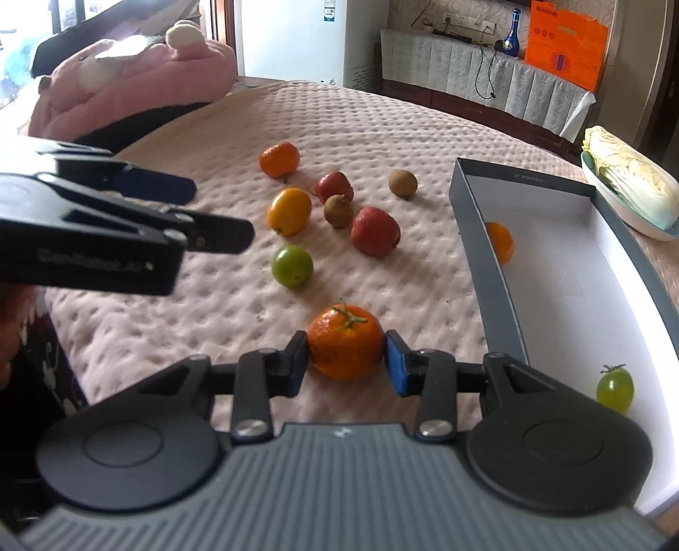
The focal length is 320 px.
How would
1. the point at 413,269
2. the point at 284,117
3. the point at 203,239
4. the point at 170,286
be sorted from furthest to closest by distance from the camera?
1. the point at 284,117
2. the point at 413,269
3. the point at 203,239
4. the point at 170,286

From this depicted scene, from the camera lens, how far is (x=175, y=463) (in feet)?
0.14

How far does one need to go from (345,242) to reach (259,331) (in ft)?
0.32

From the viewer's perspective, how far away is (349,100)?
48.2 centimetres

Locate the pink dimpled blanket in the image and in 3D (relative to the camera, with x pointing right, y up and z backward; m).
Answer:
(382,127), at (0.051, 0.182, -0.401)

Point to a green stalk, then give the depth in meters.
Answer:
(352, 320), 0.133 meters

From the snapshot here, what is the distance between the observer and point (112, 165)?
13.5 centimetres

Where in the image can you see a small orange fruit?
[501,242]

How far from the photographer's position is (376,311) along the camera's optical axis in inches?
7.67

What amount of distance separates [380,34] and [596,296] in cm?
207.2

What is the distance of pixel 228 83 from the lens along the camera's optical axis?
1.427 ft

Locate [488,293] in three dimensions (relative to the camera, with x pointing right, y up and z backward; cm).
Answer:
(8.9, -2.0, -17.9)

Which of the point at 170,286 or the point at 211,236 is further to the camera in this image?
the point at 211,236

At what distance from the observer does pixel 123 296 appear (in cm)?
18.0

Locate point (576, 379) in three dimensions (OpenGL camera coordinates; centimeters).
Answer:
(15.1, -7.7, -15.3)

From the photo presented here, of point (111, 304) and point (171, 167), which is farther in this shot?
point (171, 167)

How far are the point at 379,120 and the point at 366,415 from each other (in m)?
0.39

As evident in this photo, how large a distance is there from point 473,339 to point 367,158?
0.23 m

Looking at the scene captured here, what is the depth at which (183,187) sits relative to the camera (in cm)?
18.1

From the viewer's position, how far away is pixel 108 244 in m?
0.07

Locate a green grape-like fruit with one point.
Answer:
(615,388)
